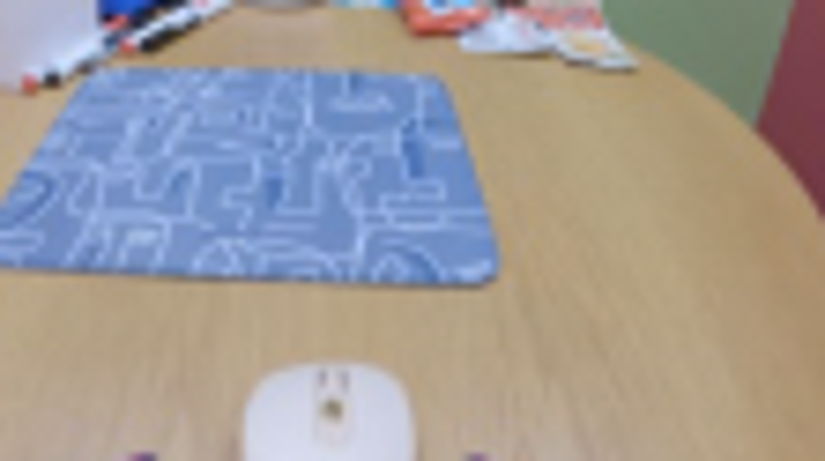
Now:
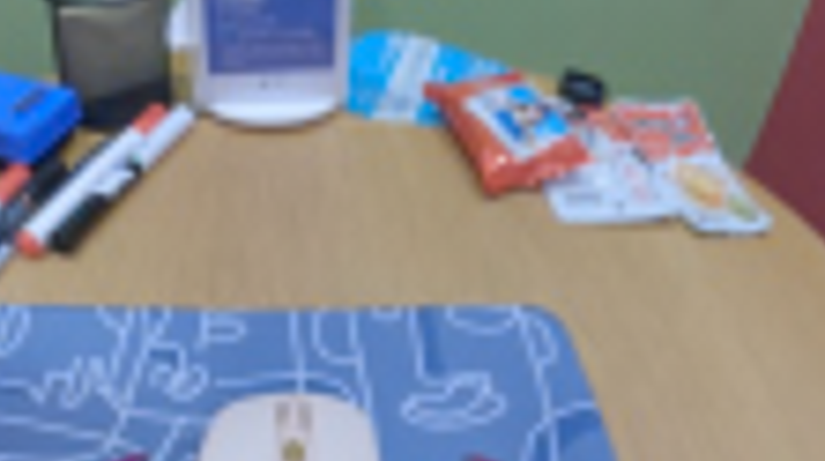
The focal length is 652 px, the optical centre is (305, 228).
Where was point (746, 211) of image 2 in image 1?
[617, 55]
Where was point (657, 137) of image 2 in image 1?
[558, 18]
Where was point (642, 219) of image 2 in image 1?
[525, 52]
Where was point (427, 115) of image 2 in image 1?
[387, 3]
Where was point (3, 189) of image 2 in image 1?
[112, 27]
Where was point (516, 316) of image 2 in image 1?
[414, 79]
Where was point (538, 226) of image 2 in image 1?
[446, 51]
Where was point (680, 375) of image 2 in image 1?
[526, 114]
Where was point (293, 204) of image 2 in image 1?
[289, 37]
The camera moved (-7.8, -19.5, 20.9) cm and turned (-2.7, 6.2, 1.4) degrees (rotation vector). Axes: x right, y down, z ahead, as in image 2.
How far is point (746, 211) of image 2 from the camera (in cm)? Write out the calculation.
In image 1: (617, 55)
Lens distortion: too large to triangulate
Depth by eye ≈ 40.5 cm
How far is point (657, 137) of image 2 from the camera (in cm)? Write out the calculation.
In image 1: (558, 18)
Lens distortion: too large to triangulate
Depth by eye ≈ 46.0 cm
